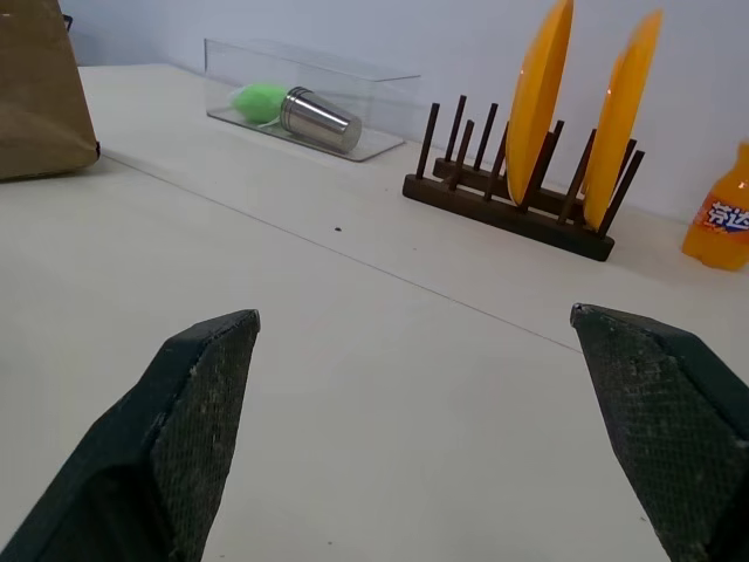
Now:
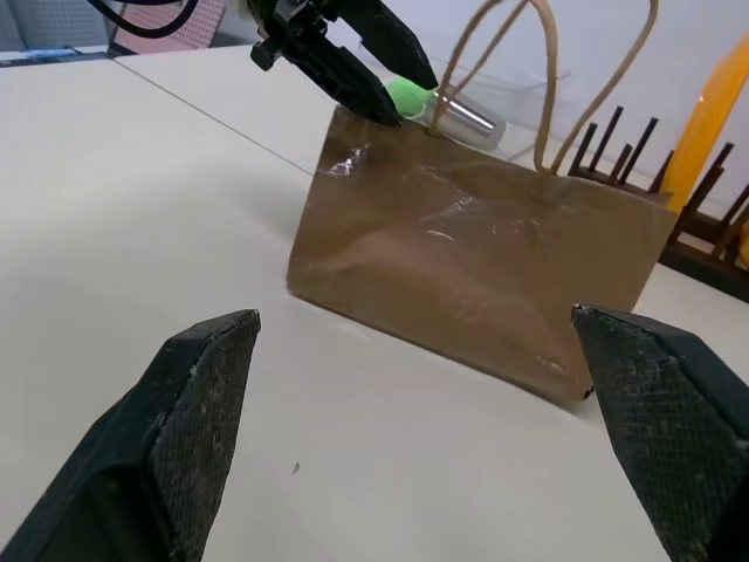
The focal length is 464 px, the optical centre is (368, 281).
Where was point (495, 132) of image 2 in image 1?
[351, 130]
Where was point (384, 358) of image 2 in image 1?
hidden
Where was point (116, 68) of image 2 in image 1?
out of view
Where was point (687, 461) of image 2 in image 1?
on the gripper
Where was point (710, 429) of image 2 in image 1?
on the gripper
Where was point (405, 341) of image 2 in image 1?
hidden
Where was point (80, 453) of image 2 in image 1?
on the gripper
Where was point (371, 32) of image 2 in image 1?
out of view
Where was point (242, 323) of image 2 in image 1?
on the gripper
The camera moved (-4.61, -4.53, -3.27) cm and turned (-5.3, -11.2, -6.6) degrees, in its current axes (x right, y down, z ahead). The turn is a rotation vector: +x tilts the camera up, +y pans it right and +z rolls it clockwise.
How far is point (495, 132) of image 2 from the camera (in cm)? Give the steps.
In image 1: (351, 130)
Lens distortion: small
Corrected for the turn = (351, 130) rotated by (5.3, 11.2, 6.6) degrees = (464, 82)
Shift in y = 82 - 132 = -50 px
Pixels from centre = 82 - 281 = -199 px
Depth = (focal length × move down - pixels from centre × move ahead) / shift = (464 × (-4.53) - (-199) × (-3.27)) / (-50) = (-2101.92 - 650.73) / (-50) = -2752.65 / (-50) = 55.1 cm
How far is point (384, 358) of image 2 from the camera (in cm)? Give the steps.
In image 1: hidden, so can't triangulate
Depth ≈ 28.4 cm
